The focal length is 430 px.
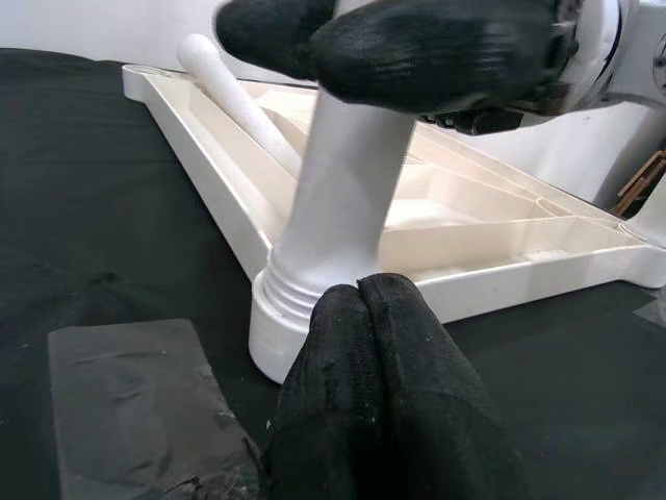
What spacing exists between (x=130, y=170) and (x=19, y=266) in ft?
0.455

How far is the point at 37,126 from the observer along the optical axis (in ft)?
1.199

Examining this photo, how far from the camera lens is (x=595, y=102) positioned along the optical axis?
0.177 m

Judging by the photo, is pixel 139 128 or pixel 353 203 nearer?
pixel 353 203

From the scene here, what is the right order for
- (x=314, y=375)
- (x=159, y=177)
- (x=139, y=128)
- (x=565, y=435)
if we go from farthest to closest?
(x=139, y=128), (x=159, y=177), (x=565, y=435), (x=314, y=375)

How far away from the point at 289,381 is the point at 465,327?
0.628 ft

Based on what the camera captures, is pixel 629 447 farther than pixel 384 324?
Yes

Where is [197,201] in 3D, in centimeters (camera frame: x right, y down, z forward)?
(-9.9, -3.4, 30.3)

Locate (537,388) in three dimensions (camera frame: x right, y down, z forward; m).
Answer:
(0.110, 0.076, 0.228)

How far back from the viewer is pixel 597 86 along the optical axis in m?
0.165

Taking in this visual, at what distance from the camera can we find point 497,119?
0.169 metres

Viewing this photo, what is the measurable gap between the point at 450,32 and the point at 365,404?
7.2 centimetres

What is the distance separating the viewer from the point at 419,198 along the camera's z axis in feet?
1.362

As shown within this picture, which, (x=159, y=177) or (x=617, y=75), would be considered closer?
(x=617, y=75)

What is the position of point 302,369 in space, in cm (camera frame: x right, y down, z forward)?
(-0.5, 1.9, 6.8)

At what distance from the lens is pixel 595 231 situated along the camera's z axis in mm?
375

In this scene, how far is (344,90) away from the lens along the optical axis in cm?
8.3

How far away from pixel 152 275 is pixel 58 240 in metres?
0.061

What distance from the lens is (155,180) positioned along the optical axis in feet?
1.052

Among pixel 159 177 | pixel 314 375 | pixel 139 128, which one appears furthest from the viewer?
pixel 139 128

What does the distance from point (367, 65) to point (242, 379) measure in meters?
0.142

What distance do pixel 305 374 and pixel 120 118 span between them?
0.444 metres

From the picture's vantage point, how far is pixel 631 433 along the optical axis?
21.1cm
